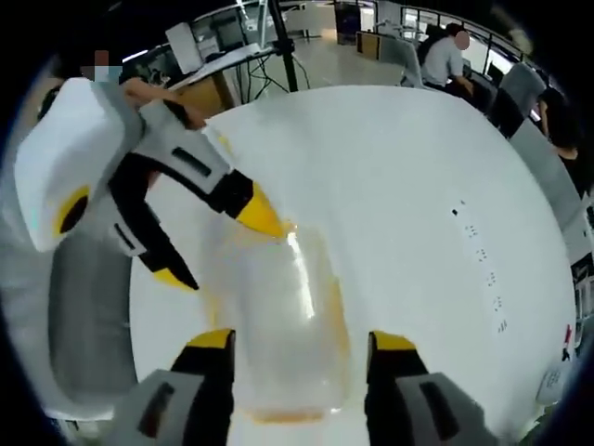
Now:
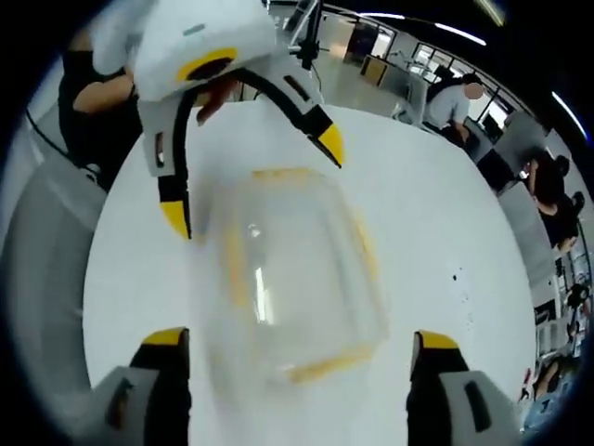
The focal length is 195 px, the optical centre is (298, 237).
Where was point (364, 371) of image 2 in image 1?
[357, 301]
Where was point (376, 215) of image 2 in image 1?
[359, 165]
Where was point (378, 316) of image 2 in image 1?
[366, 248]
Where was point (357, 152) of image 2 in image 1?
[341, 120]
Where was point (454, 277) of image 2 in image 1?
[455, 211]
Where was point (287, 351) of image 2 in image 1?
[283, 282]
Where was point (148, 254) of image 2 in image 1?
[180, 230]
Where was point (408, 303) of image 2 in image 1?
[400, 236]
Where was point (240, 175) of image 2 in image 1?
[243, 160]
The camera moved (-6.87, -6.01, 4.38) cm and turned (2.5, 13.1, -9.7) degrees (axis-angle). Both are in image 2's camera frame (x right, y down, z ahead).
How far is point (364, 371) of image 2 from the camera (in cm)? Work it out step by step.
In image 1: (357, 301)
Lens distortion: too large to triangulate
Depth by eye ≈ 17.4 cm
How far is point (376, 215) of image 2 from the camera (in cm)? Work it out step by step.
In image 1: (359, 165)
Lens distortion: too large to triangulate
Depth by eye ≈ 27.8 cm
